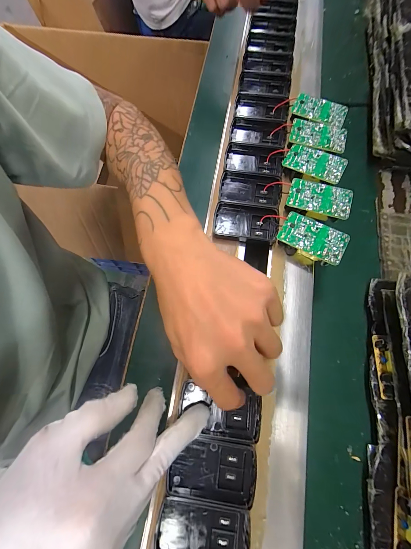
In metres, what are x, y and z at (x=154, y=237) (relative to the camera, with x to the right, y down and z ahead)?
(-0.038, -0.028, 0.182)

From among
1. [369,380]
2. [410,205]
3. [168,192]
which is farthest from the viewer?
[410,205]

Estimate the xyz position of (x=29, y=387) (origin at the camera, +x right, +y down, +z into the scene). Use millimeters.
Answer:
(-211, 135, 290)

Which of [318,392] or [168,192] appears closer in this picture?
[168,192]

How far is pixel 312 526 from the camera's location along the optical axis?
0.232 metres

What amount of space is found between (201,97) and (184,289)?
0.424 meters

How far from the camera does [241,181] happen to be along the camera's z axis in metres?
0.290

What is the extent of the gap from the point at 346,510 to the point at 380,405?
104mm

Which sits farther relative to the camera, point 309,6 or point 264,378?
point 309,6

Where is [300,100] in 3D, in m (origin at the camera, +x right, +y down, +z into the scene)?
(0.116, -0.213, 0.296)

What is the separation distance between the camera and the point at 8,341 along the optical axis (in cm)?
24.0

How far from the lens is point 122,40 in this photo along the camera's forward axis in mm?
603

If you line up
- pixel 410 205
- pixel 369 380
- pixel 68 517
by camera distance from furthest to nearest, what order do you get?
pixel 410 205 > pixel 369 380 > pixel 68 517

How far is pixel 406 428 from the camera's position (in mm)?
217

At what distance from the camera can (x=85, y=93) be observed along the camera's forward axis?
22.7 cm

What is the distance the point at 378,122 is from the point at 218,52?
11.20 inches

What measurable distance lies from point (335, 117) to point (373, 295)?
217 millimetres

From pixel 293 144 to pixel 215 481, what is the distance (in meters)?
0.345

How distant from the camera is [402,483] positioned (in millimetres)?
223

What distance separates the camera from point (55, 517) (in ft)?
0.430

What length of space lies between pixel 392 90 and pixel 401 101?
0.174 feet

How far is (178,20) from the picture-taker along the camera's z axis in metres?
0.722
